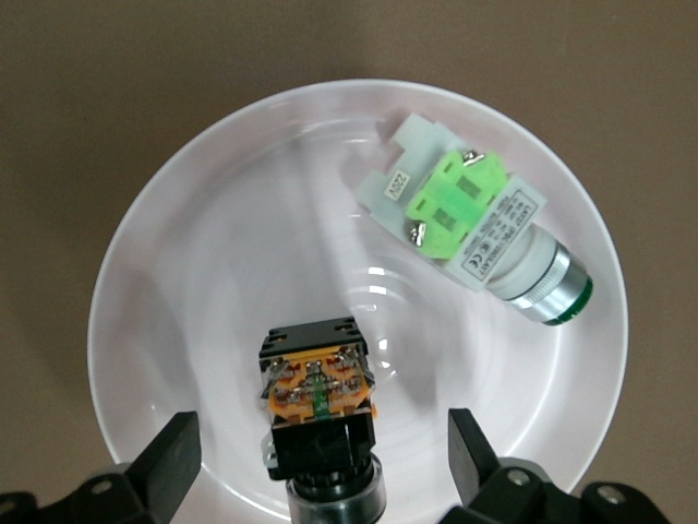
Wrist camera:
Input: What's the planar correction from the current tool axis to the plate at <248, 239> in metres? A rough figure will do.
Output: left by 0.03 meters, then up by 0.07 meters
